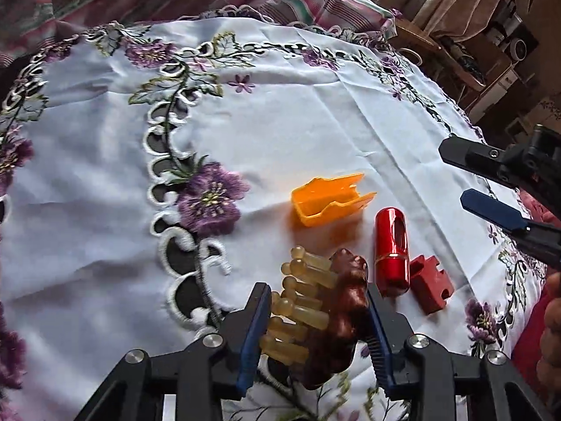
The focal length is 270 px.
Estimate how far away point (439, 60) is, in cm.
126.5
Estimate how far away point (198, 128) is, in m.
0.19
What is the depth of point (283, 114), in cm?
24.6
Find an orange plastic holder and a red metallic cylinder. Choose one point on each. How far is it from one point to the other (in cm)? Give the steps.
Orange plastic holder: at (332, 199), depth ≈ 18.9 cm
Red metallic cylinder: at (391, 251), depth ≈ 18.8 cm
Gap across the image ≈ 5.7 cm
Depth gap = 18.9 - 18.8 = 0.1 cm
Distance = sqrt(gap across the image^2 + depth gap^2) = sqrt(5.7^2 + 0.1^2) = 5.7 cm
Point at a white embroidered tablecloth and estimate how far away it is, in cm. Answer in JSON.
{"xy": [299, 122], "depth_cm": 24.9}
